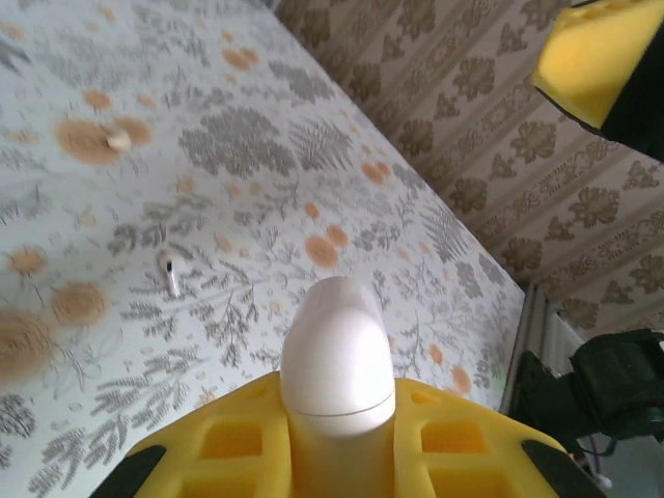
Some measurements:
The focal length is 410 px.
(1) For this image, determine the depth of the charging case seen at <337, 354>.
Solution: 6.9 cm from the camera.
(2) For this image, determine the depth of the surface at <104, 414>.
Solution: 21.6 cm from the camera.
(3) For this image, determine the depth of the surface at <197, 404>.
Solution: 24.9 cm from the camera.
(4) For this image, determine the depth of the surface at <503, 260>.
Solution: 73.3 cm from the camera.
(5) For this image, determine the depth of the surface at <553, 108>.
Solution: 61.7 cm from the camera.
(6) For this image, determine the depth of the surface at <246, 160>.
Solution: 42.2 cm from the camera.
